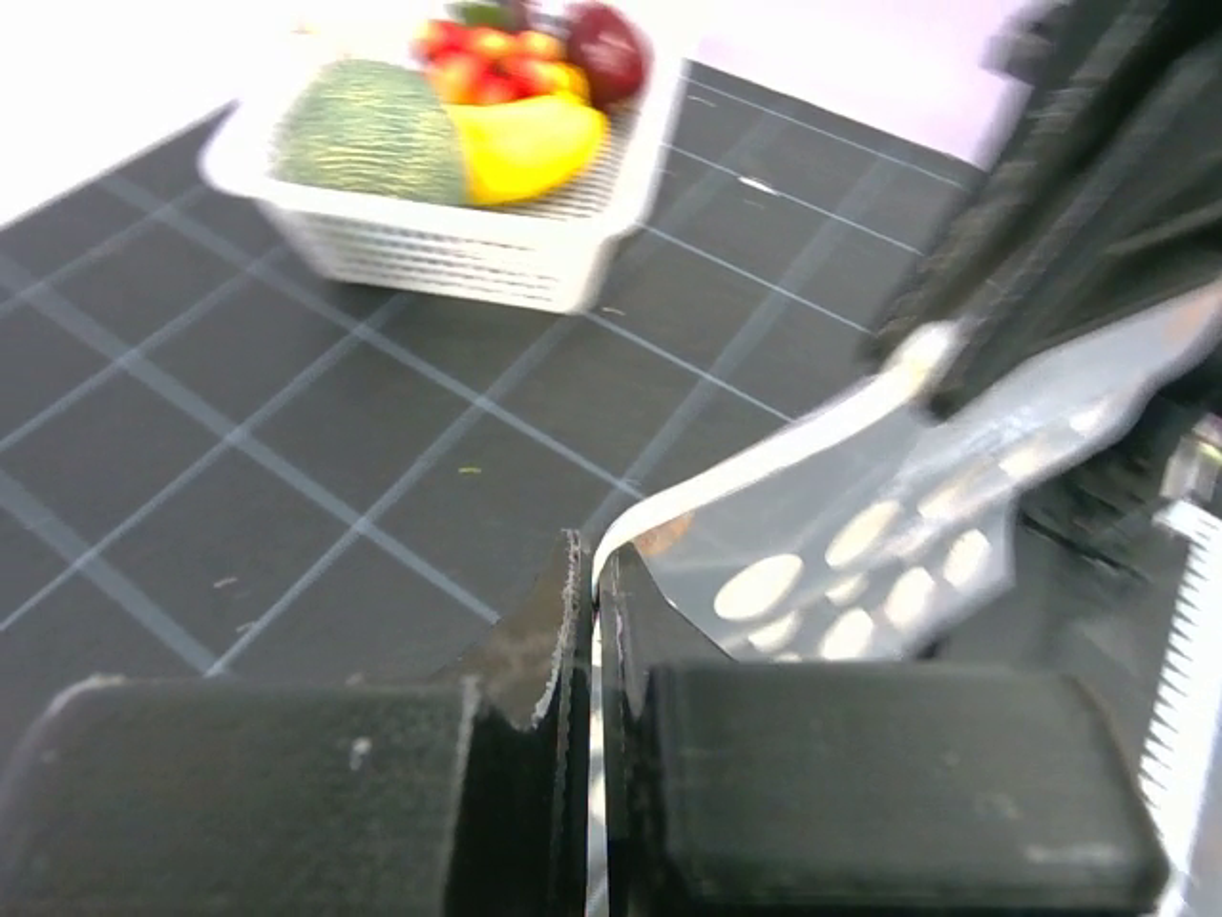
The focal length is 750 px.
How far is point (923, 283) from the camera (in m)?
0.137
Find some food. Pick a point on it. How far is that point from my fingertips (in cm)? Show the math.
Where the fingertips would meet: at (596, 554), depth ≈ 14.9 cm
Food: at (608, 48), depth ≈ 58.6 cm
Ahead = object depth - fingertip depth = 58.6 - 14.9 = 43.7 cm
Right of the fingertips ≈ 0.0 cm
Down from the fingertips ≈ -34.4 cm
Distance = √(ahead² + right² + down²) = √(43.7² + 0.0² + (-34.4)²) = 55.6 cm
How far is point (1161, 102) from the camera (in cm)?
11.5
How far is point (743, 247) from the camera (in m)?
0.572
